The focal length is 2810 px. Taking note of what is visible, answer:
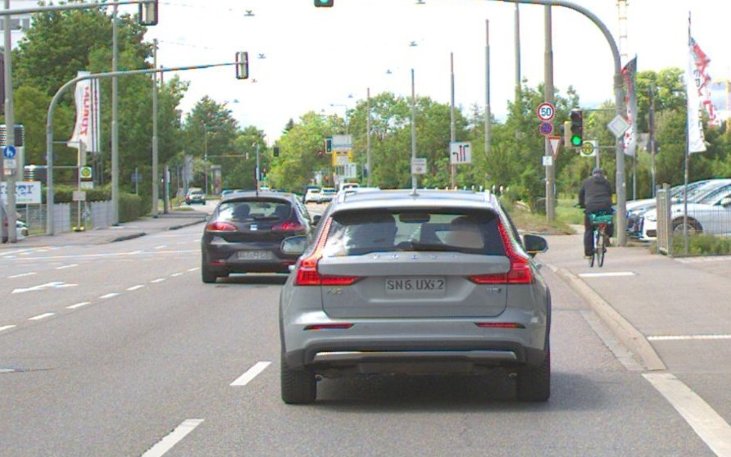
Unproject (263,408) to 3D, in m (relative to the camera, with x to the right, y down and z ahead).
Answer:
(-0.68, 1.20, 18.85)

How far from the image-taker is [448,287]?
18.1m

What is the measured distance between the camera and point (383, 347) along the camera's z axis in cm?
1791

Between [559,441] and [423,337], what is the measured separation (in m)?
1.88

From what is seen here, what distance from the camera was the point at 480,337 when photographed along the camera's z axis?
17.9 meters

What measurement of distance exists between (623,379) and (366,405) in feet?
12.6

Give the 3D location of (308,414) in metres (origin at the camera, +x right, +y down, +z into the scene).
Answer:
(-0.37, 1.20, 18.27)

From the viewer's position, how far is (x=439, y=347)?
58.6ft

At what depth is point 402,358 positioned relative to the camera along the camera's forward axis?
1789cm

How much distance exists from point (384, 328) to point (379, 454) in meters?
2.41

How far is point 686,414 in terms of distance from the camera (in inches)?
712

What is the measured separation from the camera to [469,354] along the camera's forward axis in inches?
710

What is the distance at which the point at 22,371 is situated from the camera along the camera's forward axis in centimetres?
2263

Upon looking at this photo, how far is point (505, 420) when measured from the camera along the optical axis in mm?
17864

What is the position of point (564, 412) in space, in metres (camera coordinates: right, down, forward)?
(1.31, 1.21, 18.56)
